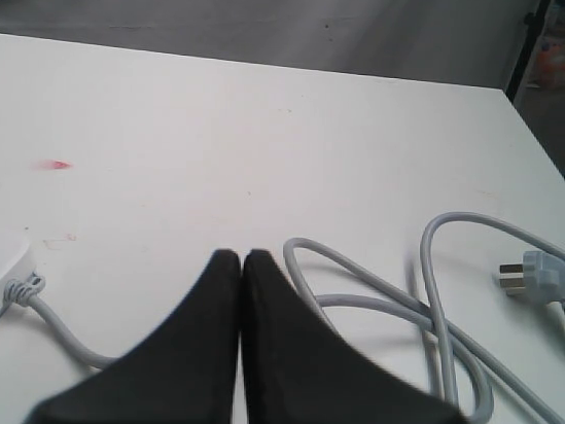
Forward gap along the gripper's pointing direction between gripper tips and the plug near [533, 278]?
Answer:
Roughly 7.9 in.
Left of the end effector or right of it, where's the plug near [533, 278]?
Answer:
Confirmed: right.
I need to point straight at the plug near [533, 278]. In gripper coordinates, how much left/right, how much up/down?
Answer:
It's 8.1 in right and 4.7 in down.
